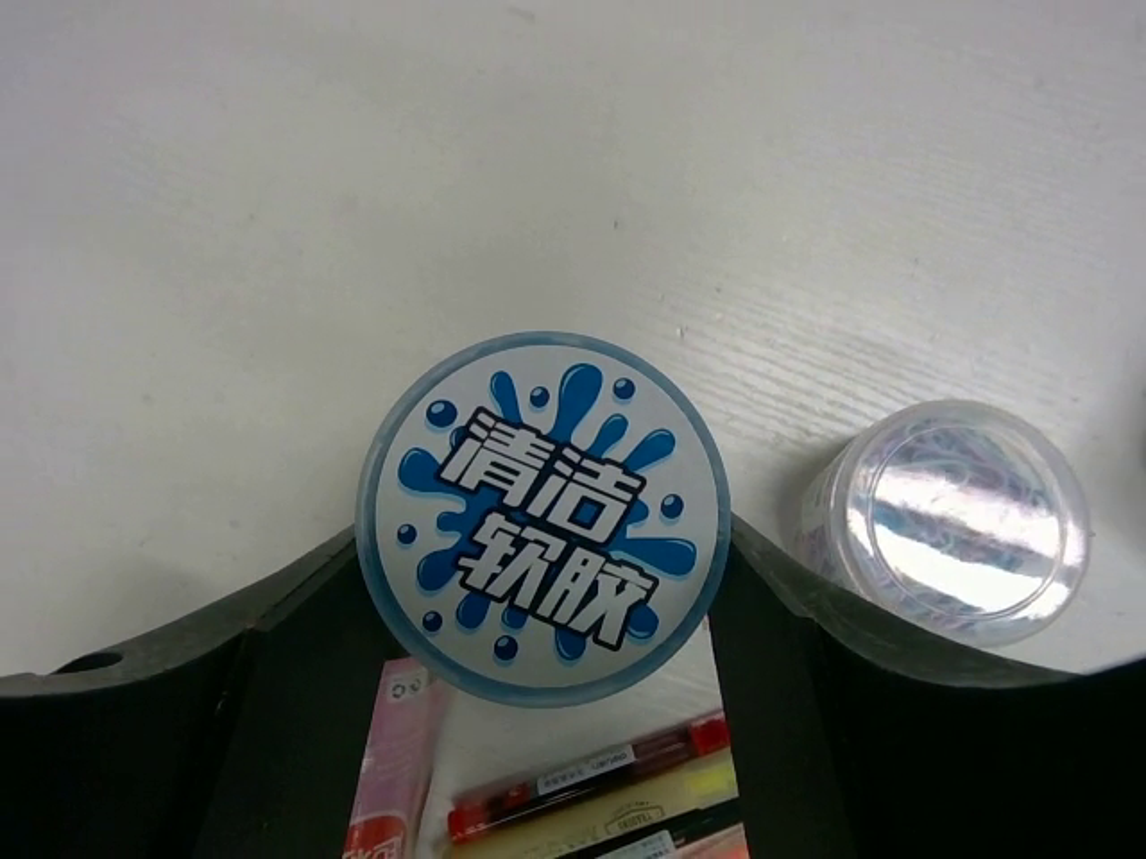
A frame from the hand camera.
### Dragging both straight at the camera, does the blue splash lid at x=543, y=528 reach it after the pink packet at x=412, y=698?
no

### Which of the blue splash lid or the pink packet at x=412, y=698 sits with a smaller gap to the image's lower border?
the pink packet

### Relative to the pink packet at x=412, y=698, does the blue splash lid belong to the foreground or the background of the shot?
the foreground

